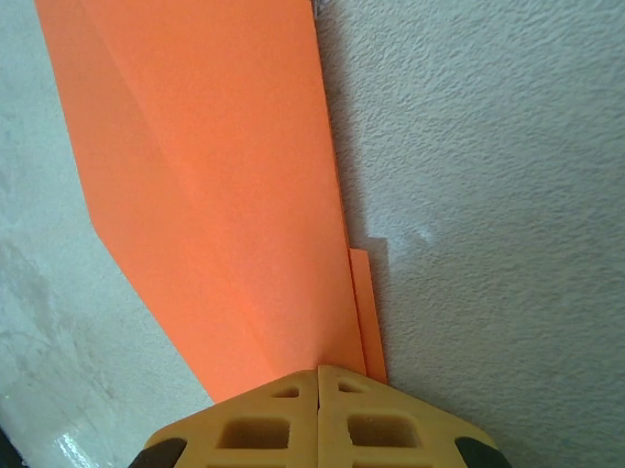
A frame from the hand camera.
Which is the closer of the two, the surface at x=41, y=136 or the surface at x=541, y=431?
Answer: surface at x=541, y=431
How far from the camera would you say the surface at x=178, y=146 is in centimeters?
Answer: 10.0
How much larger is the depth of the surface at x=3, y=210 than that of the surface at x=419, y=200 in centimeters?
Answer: 12.7
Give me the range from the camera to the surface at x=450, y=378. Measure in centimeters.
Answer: 7.4
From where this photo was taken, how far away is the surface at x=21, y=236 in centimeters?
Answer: 19.0
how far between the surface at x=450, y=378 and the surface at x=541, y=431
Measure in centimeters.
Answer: 1.5
